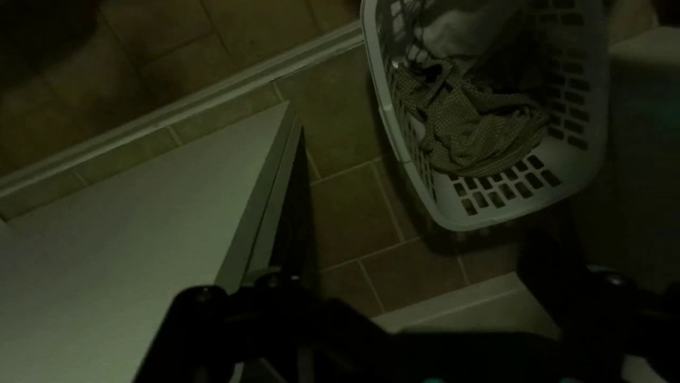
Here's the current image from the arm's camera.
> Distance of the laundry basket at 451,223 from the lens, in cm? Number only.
92.6
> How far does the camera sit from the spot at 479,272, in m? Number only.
1.330
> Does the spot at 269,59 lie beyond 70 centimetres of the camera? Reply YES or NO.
YES.
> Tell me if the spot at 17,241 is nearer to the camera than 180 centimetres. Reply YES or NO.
YES.
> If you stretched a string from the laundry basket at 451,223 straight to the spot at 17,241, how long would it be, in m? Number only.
0.932
